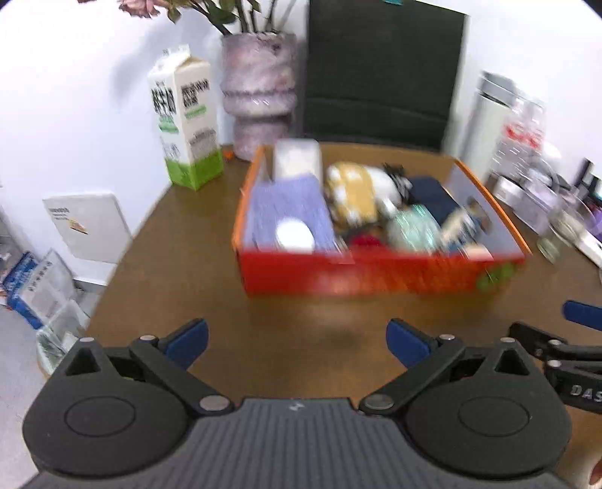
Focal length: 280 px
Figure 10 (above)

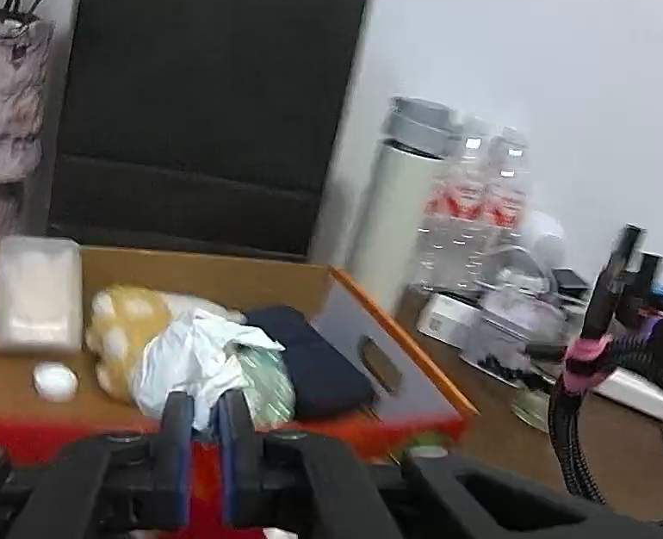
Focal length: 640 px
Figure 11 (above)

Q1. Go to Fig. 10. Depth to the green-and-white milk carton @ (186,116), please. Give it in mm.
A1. The camera is separated from the green-and-white milk carton @ (186,116) by 346 millimeters.

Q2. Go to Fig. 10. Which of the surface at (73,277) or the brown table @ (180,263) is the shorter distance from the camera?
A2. Measured from the camera, the closer of the surface at (73,277) and the brown table @ (180,263) is the brown table @ (180,263).

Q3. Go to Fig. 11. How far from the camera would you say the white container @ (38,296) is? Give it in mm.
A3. The white container @ (38,296) has a depth from the camera of 424 millimeters.

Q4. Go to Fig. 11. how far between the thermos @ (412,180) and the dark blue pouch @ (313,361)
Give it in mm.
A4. The actual distance between the thermos @ (412,180) and the dark blue pouch @ (313,361) is close to 199 millimeters.

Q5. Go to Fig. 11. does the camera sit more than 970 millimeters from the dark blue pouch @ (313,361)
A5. No.

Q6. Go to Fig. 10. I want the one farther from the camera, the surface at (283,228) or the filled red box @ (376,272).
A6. Ranking the surface at (283,228) and the filled red box @ (376,272) by depth, the farther comes out as the surface at (283,228).

